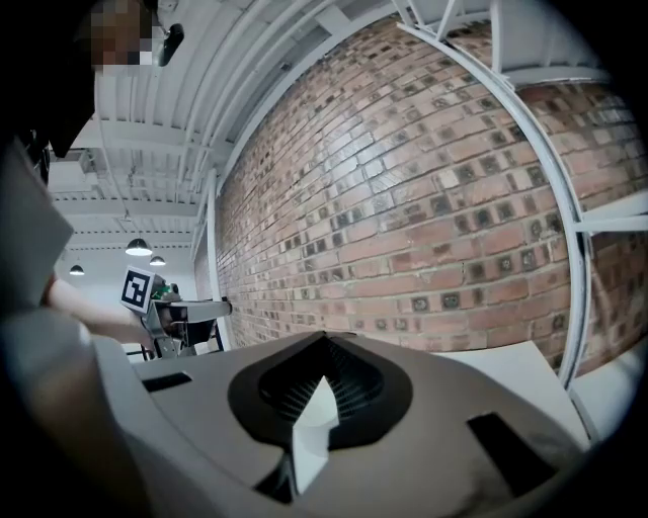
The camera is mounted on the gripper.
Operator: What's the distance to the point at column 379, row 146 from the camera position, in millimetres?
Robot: 422 mm
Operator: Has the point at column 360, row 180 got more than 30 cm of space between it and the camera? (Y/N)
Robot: Y
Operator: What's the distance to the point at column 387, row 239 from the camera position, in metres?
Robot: 0.430 m
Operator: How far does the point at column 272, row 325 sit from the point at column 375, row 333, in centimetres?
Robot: 67.9 cm
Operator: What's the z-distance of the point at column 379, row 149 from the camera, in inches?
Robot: 16.7 in
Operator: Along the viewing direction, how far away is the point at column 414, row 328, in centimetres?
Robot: 37.9 cm
